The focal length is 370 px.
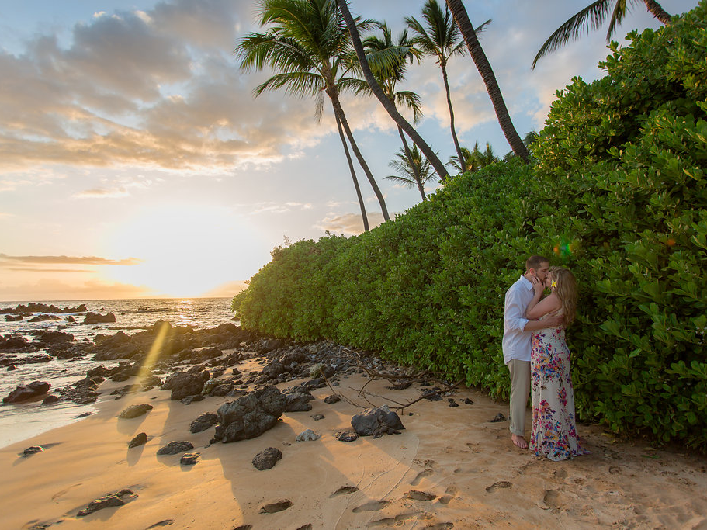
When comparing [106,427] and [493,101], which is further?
[493,101]

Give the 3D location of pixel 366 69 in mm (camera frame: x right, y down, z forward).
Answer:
(464, -6592, 12619)

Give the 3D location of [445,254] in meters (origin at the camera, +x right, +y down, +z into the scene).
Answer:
(1.53, -0.18, 6.11)

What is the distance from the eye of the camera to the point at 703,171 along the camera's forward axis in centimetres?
313

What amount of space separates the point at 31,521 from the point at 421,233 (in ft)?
21.1

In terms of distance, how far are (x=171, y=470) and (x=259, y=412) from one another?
1.21 m

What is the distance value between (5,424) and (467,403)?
823 centimetres

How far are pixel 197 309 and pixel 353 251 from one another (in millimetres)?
49578

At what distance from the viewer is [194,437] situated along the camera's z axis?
5336mm

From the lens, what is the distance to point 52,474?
4743mm

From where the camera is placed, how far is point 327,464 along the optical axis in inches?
159

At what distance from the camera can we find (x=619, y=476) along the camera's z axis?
3225mm

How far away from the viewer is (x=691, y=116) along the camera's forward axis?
343cm

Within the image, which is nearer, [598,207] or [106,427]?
[598,207]

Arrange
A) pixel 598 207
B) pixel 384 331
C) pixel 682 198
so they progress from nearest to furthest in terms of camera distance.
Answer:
pixel 682 198
pixel 598 207
pixel 384 331

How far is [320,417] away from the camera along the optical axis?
552cm

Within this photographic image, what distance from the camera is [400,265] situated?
732 centimetres

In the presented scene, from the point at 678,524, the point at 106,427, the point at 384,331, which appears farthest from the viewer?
the point at 384,331

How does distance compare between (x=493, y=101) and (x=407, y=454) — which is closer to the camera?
(x=407, y=454)

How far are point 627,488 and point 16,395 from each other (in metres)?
11.4

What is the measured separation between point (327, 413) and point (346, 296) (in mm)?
4065

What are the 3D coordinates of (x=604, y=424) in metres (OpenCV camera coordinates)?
(2.94, 1.86, 4.24)

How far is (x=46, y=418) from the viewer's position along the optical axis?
23.9ft
